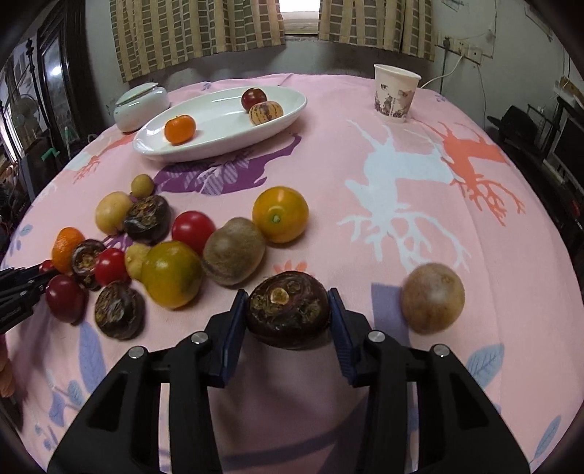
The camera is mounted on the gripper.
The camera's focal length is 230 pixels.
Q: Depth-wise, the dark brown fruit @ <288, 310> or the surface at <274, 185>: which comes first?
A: The dark brown fruit @ <288, 310>
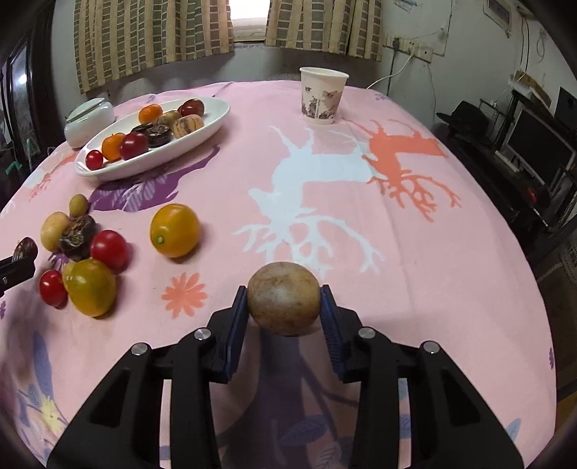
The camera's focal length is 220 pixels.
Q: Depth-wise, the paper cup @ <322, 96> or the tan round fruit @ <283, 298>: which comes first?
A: The tan round fruit
